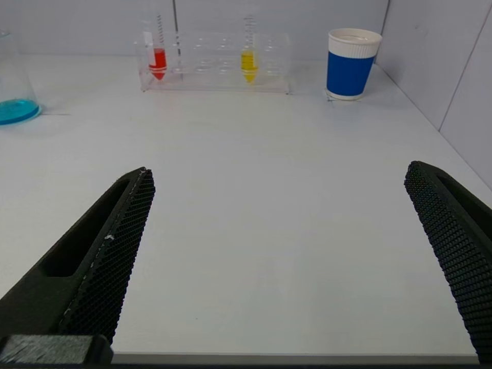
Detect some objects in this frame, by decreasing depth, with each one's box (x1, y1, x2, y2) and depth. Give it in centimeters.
clear test tube rack: [136, 32, 291, 94]; 56.1 cm
test tube: [241, 1, 258, 85]; 52.2 cm
test tube: [144, 1, 167, 80]; 49.5 cm
blue paper cup: [326, 28, 382, 100]; 47.1 cm

